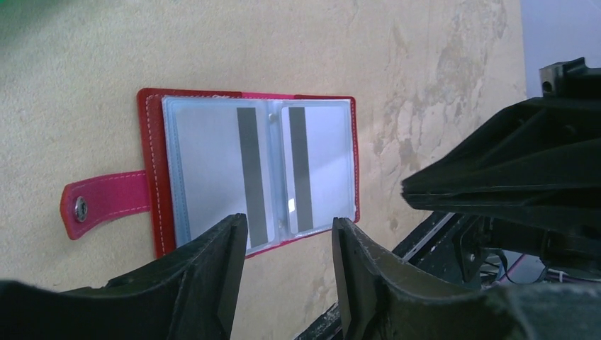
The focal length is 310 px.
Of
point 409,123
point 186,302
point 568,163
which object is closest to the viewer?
point 186,302

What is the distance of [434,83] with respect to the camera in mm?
341

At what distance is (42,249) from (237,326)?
0.383 ft

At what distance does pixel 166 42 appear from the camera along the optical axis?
0.528 feet

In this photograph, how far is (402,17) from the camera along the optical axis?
296mm

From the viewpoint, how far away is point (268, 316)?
21.2 centimetres

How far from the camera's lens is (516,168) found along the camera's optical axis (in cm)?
13.5

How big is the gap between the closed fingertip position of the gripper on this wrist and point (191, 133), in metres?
0.070

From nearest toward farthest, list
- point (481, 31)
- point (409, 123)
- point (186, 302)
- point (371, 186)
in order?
point (186, 302)
point (371, 186)
point (409, 123)
point (481, 31)

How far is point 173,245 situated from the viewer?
0.529 ft

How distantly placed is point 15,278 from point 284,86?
17.2 centimetres

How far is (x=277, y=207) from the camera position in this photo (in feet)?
0.656

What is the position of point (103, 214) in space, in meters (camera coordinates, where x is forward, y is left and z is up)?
(0.138, 0.092, -0.019)

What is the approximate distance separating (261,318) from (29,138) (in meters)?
0.165

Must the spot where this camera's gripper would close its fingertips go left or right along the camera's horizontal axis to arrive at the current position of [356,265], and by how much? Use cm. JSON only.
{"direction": "right", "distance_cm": 2.3}

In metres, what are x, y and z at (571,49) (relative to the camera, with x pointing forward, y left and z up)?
(0.517, -0.457, 0.212)

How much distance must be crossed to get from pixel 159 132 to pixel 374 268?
4.95 inches

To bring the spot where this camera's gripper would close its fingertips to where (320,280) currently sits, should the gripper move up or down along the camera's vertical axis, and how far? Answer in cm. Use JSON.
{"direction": "down", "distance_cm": 6.1}

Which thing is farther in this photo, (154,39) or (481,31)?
(481,31)

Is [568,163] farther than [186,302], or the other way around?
[568,163]

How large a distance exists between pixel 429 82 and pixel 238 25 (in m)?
0.231

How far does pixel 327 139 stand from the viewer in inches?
8.78

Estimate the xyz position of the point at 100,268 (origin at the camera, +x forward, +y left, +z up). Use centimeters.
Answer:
(14.7, 10.0, -4.6)

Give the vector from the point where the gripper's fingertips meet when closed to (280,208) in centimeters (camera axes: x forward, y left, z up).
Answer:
(5.4, 0.9, 0.1)

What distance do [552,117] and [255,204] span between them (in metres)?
0.165

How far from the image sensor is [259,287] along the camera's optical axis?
205 millimetres

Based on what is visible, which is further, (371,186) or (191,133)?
(371,186)
